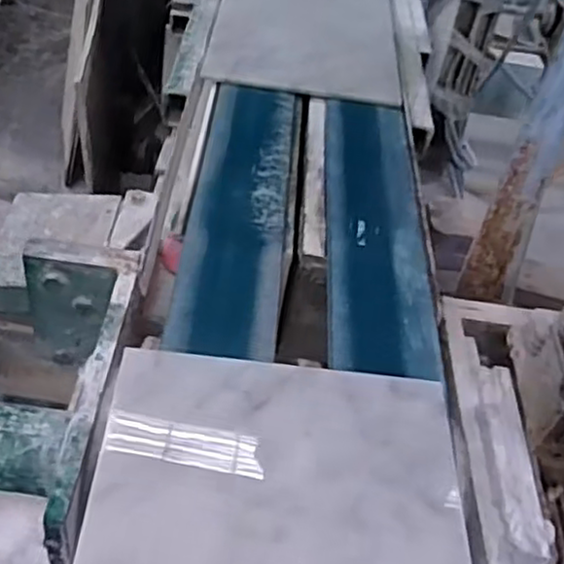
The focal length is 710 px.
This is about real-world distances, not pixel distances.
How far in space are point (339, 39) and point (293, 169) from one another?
0.360m

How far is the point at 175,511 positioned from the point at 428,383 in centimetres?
26.0

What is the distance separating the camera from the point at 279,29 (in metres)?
1.139

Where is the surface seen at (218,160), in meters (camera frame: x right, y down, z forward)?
(-0.081, -0.154, 0.891)

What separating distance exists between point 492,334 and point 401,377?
0.185 meters

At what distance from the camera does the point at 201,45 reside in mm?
1061

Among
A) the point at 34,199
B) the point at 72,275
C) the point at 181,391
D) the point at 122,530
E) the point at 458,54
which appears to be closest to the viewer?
the point at 122,530

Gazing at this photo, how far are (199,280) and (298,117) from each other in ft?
1.102

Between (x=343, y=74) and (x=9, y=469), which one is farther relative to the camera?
(x=343, y=74)

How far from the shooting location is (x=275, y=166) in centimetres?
89.2

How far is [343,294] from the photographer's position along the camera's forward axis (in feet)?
2.483

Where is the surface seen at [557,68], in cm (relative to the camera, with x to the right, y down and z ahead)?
(25.3, -19.7, 65.8)

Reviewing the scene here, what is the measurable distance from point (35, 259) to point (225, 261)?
218 millimetres

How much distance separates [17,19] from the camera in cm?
222.5

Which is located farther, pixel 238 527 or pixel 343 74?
pixel 343 74

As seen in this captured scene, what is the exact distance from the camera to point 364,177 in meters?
0.902

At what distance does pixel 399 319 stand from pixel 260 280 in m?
0.150

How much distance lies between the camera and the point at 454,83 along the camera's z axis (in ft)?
3.461

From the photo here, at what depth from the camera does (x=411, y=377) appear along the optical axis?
0.673m

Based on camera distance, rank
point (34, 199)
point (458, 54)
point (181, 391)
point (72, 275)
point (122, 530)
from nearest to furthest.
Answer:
point (122, 530)
point (181, 391)
point (72, 275)
point (458, 54)
point (34, 199)

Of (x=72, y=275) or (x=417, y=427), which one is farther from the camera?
(x=72, y=275)

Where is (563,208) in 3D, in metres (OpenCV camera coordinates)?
(0.720, -0.190, 1.856)

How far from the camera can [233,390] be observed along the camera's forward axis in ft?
2.113
